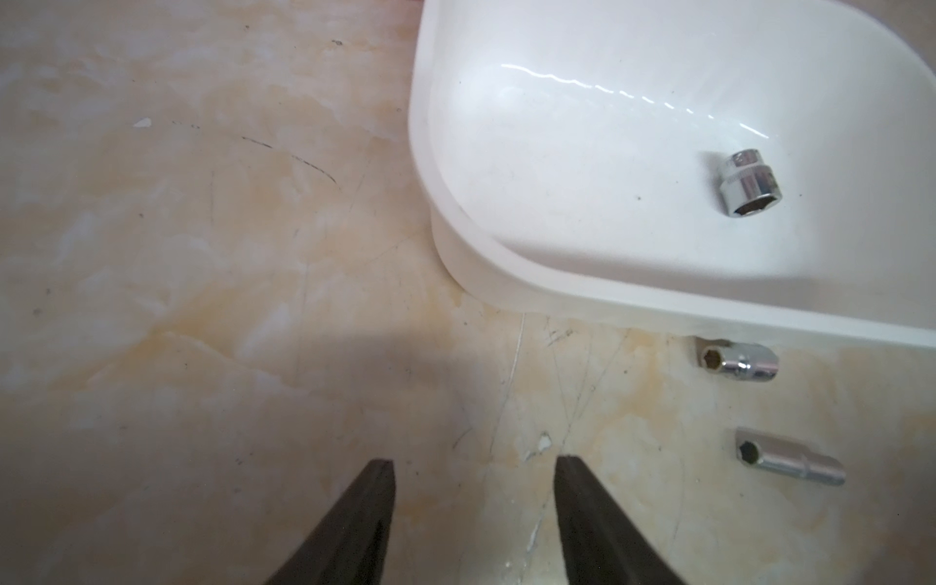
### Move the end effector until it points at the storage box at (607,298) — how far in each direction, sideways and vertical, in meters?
right: 0.036m; up: 0.046m

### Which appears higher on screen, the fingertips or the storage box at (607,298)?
the storage box at (607,298)

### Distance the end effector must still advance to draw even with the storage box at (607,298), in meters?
approx. 0.016m

